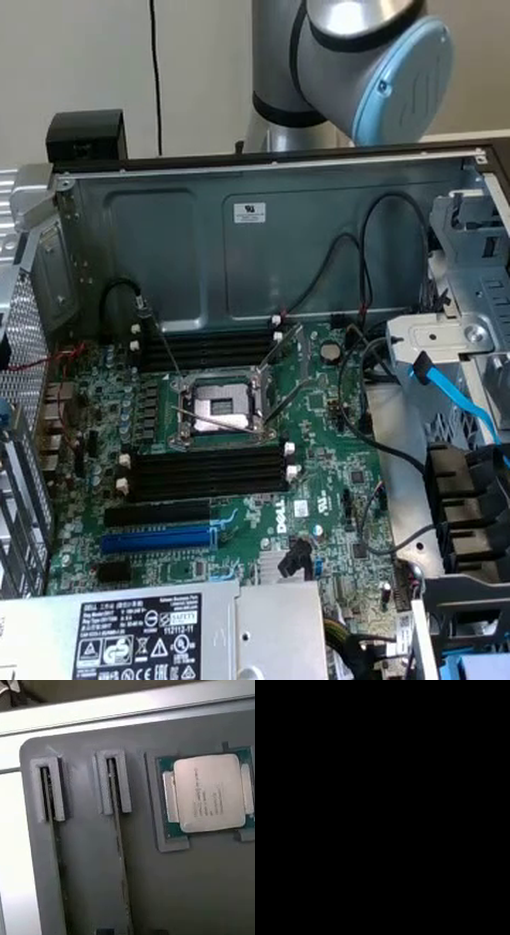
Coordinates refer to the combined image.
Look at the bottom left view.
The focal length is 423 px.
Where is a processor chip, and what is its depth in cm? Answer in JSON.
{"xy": [208, 794], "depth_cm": 23.6}
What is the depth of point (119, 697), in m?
0.26
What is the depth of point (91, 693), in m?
1.11
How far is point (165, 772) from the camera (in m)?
0.24
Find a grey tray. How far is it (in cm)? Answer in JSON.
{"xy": [216, 899], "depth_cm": 24.8}
